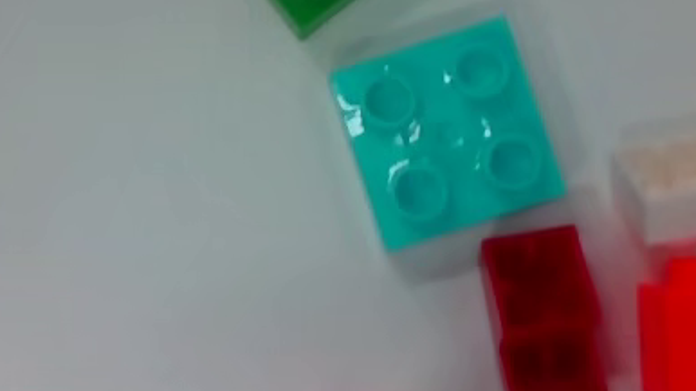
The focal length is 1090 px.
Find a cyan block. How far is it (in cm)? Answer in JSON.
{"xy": [451, 146], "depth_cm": 17.9}
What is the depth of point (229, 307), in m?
0.19
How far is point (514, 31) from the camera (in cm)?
19.0
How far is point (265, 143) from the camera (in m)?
0.19
